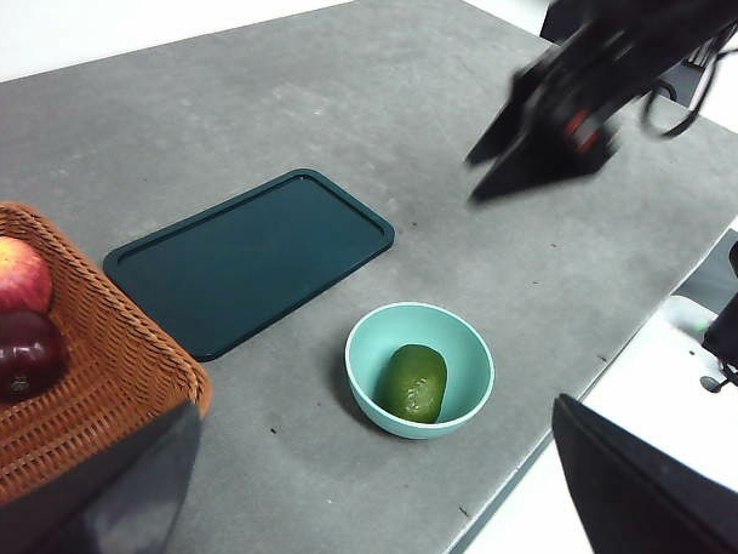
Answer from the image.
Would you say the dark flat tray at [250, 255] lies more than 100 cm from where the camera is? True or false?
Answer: False.
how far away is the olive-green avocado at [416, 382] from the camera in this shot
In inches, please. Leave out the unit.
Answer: 16.8
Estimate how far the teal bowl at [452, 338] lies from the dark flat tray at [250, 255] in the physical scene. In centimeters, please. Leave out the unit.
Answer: 22.3
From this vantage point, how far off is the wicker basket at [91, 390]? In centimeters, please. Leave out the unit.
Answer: 43.0
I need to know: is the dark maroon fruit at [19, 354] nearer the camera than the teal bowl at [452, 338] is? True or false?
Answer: True.
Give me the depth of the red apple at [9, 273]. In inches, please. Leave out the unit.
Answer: 16.5
